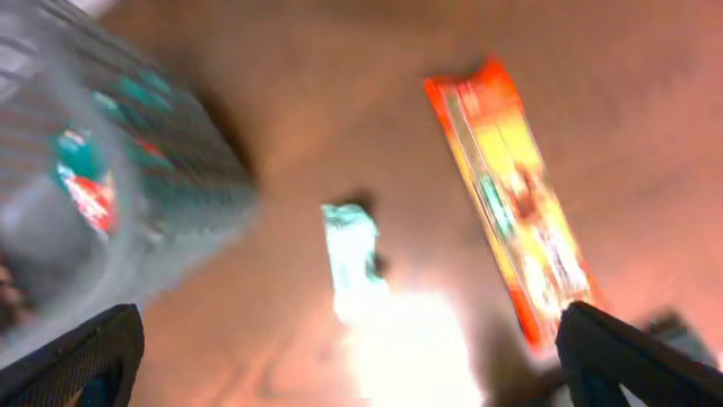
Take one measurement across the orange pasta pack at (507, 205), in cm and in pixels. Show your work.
True size ≈ 8.0 cm
Edge pixels: (479, 217), (551, 188)
Size in the image = √((551 - 479)² + (217 - 188)²) = 78 px
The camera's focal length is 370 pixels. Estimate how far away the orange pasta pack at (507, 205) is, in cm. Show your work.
Distance = focal length · true size / size in the image = 370 · 8.0 / 78 = 37.9 cm
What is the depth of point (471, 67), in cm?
42.2
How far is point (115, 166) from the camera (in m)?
0.195
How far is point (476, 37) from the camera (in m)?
0.421
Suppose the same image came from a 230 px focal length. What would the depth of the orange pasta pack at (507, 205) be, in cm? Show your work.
Distance = focal length · true size / size in the image = 230 · 8.0 / 78 = 23.6 cm
